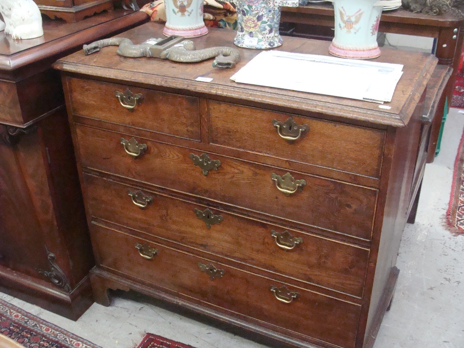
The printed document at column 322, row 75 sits 75 inches from the camera.
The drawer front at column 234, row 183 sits 79 inches from the camera.
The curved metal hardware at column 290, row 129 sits 73 inches from the camera.
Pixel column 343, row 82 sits 73 inches from the camera.
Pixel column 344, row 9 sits 78 inches from the camera.
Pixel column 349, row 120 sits 70 inches from the camera.
